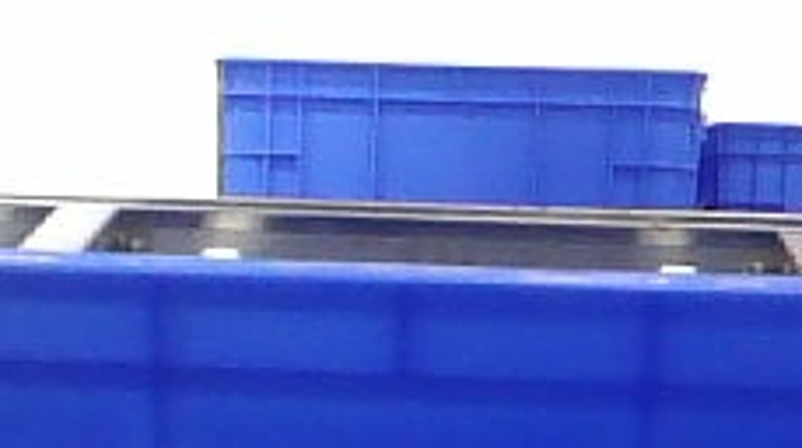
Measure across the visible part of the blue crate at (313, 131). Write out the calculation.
Physical size ~ 42.0 cm
Opposite edges: (223, 127), (700, 141)
Apparent size = sqrt((700 - 223)**2 + (141 - 127)**2) = 477 px
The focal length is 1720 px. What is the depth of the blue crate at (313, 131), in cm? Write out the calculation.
Depth = focal length * physical size / apparent size = 1720 * 42.0 / 477 = 151.4 cm
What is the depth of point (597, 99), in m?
1.504
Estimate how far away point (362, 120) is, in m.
1.527
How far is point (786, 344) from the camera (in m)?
0.477
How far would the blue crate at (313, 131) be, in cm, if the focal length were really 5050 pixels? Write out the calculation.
Depth = focal length * physical size / apparent size = 5050 * 42.0 / 477 = 444.7 cm
